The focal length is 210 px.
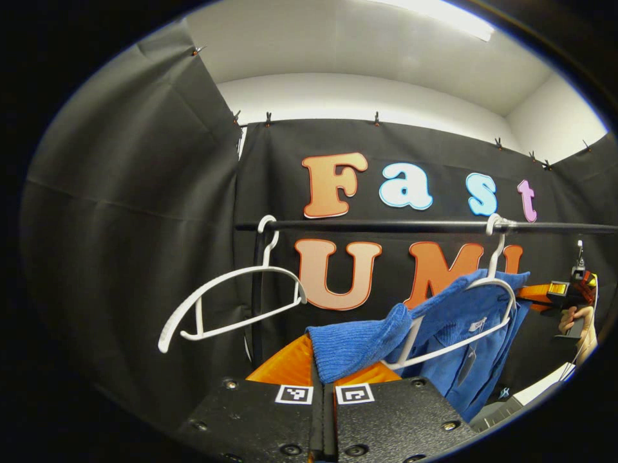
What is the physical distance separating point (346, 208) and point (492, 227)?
616mm

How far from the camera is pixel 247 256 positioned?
81.7 cm

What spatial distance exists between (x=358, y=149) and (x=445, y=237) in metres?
0.572

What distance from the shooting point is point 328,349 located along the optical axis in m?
0.100

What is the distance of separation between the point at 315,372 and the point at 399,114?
131.4cm

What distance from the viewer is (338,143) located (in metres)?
0.865

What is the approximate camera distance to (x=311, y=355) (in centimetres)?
10.0

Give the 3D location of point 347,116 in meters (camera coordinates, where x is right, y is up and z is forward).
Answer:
(0.197, 0.724, 0.955)

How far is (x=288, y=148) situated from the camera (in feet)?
2.969

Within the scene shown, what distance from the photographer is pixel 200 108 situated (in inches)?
20.26

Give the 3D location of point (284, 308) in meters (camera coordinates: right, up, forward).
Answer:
(-0.053, -0.177, 0.390)

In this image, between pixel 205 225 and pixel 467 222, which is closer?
pixel 467 222

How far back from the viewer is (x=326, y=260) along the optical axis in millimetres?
763

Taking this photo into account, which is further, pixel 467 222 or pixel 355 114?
pixel 355 114

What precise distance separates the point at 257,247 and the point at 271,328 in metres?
0.681

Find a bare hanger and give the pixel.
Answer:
[229, 302]

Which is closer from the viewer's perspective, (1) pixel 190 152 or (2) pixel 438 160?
(1) pixel 190 152

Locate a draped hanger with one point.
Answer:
(461,346)

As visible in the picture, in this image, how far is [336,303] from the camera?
2.402 feet
